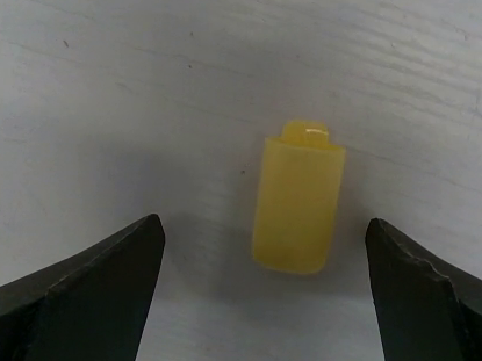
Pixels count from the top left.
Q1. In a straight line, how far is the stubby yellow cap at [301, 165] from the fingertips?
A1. Approx. 1.2 inches

